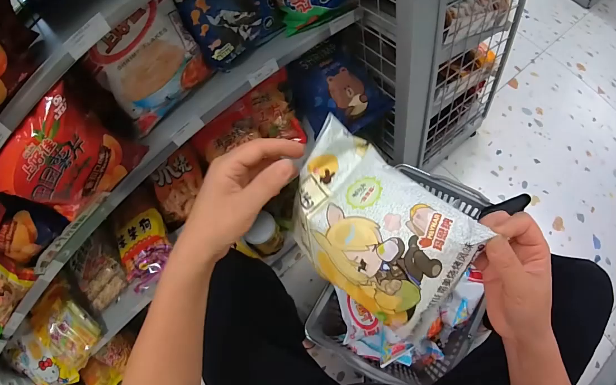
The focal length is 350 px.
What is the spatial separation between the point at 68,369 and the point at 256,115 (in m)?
0.693

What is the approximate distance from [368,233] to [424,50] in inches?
14.10

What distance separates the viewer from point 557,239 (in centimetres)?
86.6

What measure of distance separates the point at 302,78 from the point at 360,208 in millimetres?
402

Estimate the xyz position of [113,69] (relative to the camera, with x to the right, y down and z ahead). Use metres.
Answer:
(-0.271, -0.172, 0.398)

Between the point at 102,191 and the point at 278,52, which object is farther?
the point at 278,52

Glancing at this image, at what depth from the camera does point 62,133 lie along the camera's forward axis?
31.8cm

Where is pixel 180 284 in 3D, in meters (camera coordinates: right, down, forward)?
(-0.114, 0.079, 0.282)

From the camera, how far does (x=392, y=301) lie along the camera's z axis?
311 millimetres

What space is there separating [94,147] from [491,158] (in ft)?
3.554

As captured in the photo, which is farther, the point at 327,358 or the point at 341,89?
the point at 327,358

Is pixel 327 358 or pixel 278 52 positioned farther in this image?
pixel 327 358

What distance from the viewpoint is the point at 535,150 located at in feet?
3.287

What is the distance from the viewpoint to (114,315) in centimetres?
62.1

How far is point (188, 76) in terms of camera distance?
48.0cm

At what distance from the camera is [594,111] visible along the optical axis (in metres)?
1.046

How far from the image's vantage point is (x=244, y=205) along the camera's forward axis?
300mm

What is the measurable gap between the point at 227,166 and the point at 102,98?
35.2cm

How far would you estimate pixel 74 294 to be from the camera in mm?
592

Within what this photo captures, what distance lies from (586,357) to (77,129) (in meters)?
0.751

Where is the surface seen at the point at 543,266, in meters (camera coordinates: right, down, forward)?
(0.210, 0.065, 0.251)

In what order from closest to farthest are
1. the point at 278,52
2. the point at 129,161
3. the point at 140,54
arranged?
the point at 140,54 < the point at 129,161 < the point at 278,52

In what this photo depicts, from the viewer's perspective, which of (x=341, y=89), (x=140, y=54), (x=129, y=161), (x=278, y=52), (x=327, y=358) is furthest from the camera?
(x=327, y=358)
